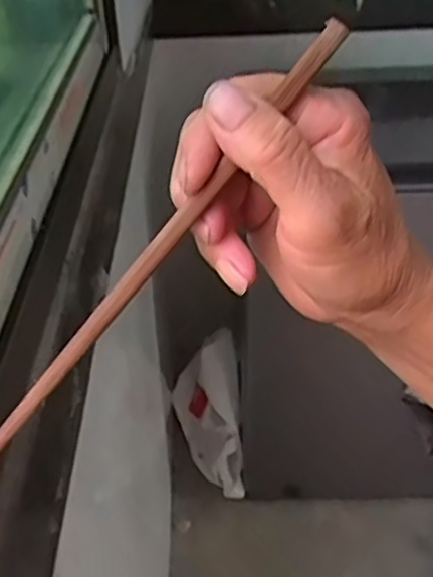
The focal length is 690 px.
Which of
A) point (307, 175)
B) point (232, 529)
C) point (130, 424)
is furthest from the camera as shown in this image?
point (232, 529)

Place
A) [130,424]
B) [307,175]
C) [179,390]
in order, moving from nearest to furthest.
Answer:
[307,175] < [130,424] < [179,390]

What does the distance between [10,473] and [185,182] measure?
0.225 meters

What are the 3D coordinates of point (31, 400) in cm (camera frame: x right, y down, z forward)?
(-6.8, 4.1, 24.7)

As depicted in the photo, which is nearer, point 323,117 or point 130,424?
point 323,117

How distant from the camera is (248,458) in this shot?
146.4 centimetres

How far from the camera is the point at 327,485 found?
1.446 meters

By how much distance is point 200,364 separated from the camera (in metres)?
1.552

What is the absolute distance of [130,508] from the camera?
4.164 ft

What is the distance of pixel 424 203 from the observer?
114.0 cm

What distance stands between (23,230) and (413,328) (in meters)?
0.305

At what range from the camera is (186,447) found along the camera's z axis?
5.267 feet

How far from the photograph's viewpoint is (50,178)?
567mm

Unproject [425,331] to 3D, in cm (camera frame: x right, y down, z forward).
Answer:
(8.2, 1.7, 27.2)

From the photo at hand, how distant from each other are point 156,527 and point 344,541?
0.395 m

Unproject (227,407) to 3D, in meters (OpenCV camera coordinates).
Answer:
(0.024, 0.256, 1.455)

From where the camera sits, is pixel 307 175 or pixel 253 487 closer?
pixel 307 175

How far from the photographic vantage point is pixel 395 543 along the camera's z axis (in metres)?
1.365

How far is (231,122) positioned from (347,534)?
132.7cm

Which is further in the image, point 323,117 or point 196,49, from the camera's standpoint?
point 196,49

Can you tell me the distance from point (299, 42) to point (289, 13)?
0.084 meters

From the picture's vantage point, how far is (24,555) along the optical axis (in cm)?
39.0

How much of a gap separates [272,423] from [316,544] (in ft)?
0.892
